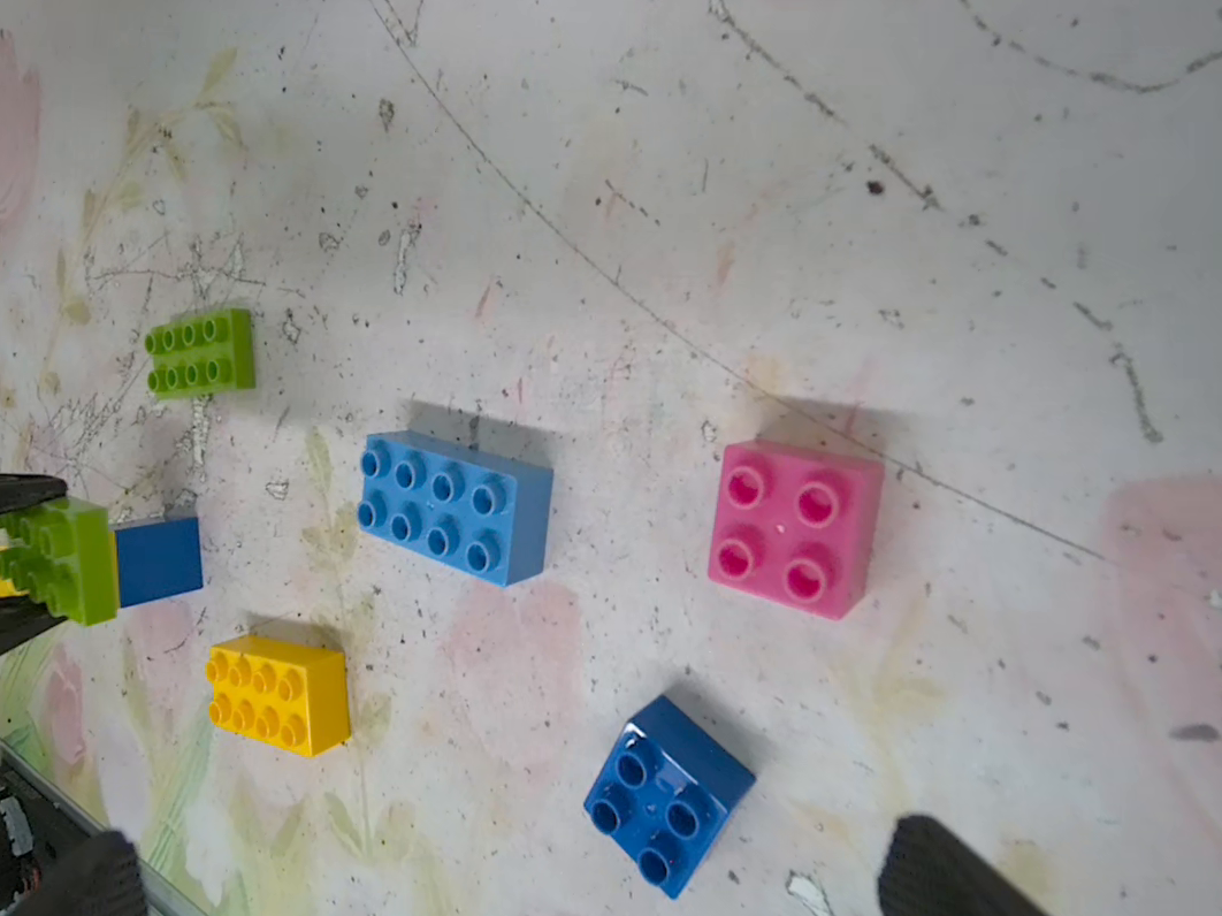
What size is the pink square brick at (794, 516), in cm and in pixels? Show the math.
Actual size ≈ 3.3 cm
Edges: (780, 603), (806, 450)
Size in the image = √((806 − 780)² + (603 − 450)²) = 155 px
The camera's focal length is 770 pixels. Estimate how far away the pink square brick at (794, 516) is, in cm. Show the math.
Distance = focal length × actual size / size in the image = 770 × 3.3 / 155 = 16.4 cm
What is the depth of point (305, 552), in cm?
31.6
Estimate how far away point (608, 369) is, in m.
0.225
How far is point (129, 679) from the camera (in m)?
0.410
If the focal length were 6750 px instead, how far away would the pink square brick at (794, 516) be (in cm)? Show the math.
Distance = focal length × actual size / size in the image = 6750 × 3.3 / 155 = 143.7 cm
